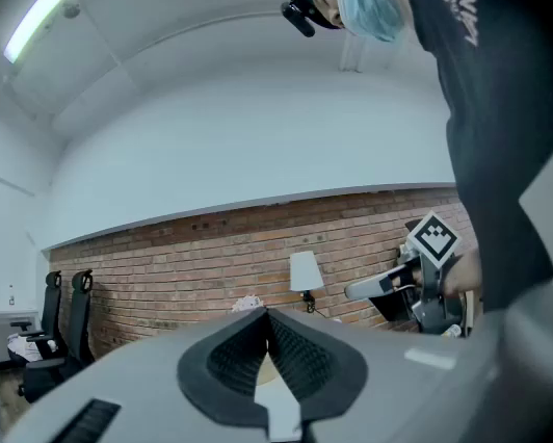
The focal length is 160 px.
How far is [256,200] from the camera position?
806 mm

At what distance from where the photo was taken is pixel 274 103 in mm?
972

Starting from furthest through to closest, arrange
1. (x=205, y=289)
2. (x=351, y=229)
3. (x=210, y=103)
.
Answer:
(x=210, y=103)
(x=351, y=229)
(x=205, y=289)

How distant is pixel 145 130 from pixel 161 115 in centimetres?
19.0

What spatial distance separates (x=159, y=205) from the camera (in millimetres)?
776

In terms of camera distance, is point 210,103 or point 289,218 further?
point 210,103

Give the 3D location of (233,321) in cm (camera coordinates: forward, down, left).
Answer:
(8.2, 6.1, 2.5)

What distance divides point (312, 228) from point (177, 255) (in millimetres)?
833

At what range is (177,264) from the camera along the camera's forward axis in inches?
32.30

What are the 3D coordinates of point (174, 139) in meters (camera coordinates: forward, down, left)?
(0.915, -0.594, 0.711)

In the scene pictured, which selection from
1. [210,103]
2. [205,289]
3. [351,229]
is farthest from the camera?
[210,103]

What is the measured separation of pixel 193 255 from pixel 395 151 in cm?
145.8

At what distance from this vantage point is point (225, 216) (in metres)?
0.910

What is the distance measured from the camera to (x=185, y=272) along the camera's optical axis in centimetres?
80.8

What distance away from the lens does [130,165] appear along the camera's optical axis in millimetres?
868

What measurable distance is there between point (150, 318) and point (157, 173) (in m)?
0.959

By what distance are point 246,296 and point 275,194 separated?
0.556 metres

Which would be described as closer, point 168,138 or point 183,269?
point 183,269

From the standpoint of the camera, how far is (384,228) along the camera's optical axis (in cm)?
90.8

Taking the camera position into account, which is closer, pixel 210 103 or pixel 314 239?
pixel 314 239

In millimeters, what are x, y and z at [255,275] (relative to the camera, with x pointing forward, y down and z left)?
(818, 293, 114)

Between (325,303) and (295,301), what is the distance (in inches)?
6.61

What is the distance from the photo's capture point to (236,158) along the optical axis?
0.855 m
